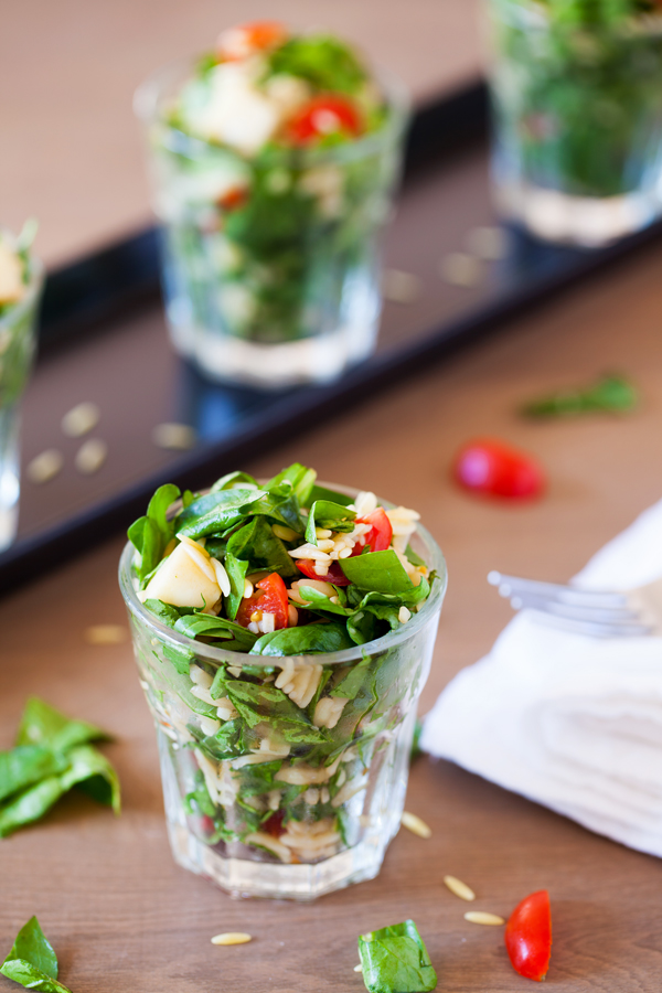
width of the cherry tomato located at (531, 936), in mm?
Around 11 mm, I'd say.
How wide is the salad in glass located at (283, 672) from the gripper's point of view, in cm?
The salad in glass located at (283, 672): about 7.0 cm.
